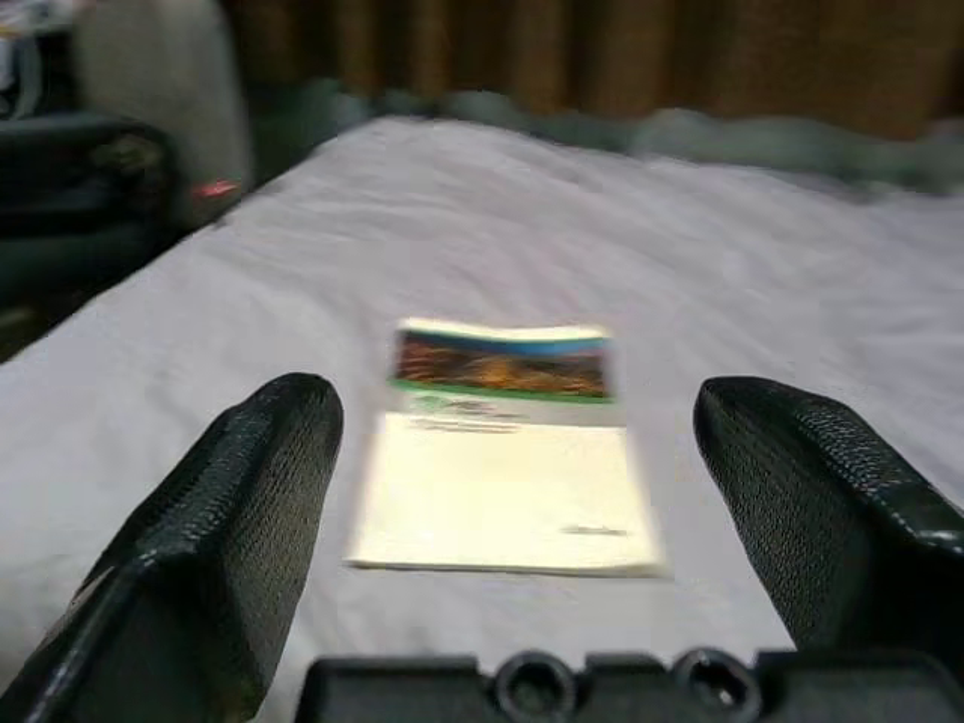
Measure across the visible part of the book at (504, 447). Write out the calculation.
True size: about 19.3 cm
Endpoints: (374, 442), (630, 452)
Apparent size = sqrt((630 - 374)^2 + (452 - 442)^2) = 256 px
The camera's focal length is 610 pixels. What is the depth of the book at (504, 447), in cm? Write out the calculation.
Distance from the camera = focal length * true size / apparent size = 610 * 19.3 / 256 = 46.0 cm
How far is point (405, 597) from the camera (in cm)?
36.1
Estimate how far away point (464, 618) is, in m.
0.354
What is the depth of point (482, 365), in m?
0.543
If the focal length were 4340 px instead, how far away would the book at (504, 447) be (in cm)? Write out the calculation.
Distance from the camera = focal length * true size / apparent size = 4340 * 19.3 / 256 = 327.2 cm
